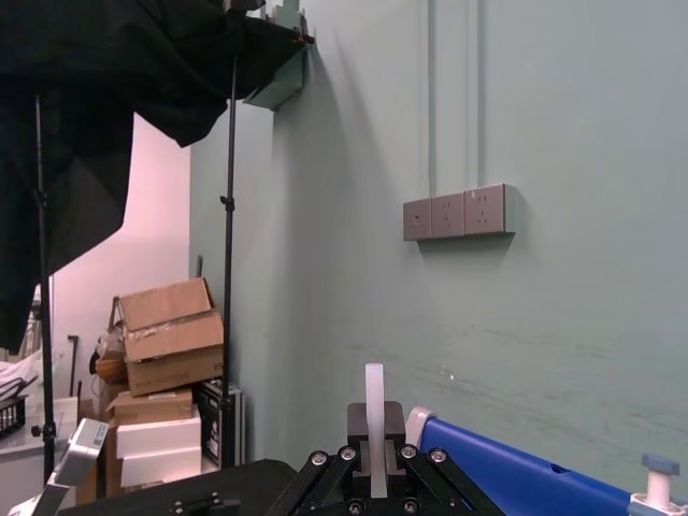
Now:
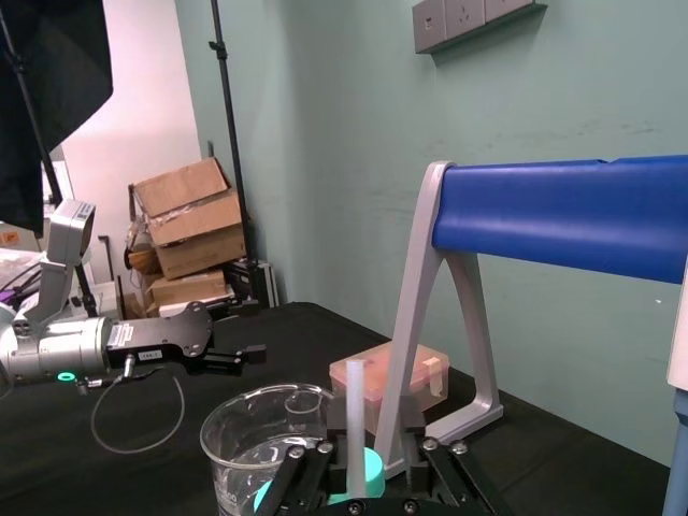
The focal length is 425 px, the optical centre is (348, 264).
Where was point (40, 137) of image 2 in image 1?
[44, 263]
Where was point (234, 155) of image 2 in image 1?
[227, 289]
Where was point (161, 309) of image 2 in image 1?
[120, 429]
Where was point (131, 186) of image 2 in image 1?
[116, 298]
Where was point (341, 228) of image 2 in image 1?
[319, 372]
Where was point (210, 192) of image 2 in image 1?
[193, 311]
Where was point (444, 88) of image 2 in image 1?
[426, 273]
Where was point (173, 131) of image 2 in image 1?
[166, 241]
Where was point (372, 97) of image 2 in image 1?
[361, 262]
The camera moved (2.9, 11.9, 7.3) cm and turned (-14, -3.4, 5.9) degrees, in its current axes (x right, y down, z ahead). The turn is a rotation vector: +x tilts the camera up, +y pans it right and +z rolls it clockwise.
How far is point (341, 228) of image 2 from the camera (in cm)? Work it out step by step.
Match in image 1: (319, 372)
Lens distortion: small
With the camera's turn undone = (319, 372) rotated by (14, 3.4, -5.9) degrees = (350, 267)
Disparity in y = 267 − 228 = 39 px
Pixels from centre = 267 − 264 = 3 px
Depth = (focal length × move down − pixels from centre × move ahead) / disparity = (425 × 11.9 − 3 × 7.3) / 39 = (5057.5 − 21.9) / 39 = 5035.6 / 39 = 129.1 cm
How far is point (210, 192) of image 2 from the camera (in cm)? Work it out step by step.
Match in image 1: (193, 311)
Lens distortion: small
With the camera's turn undone = (193, 311) rotated by (14, 3.4, -5.9) degrees = (221, 221)
Disparity in y = 221 − 192 = 29 px
Pixels from centre = 221 − 264 = -43 px
Depth = (focal length × move down − pixels from centre × move ahead) / disparity = (425 × 11.9 − (-43) × 7.3) / 29 = (5057.5 − (-313.9)) / 29 = 5371.4 / 29 = 185.2 cm
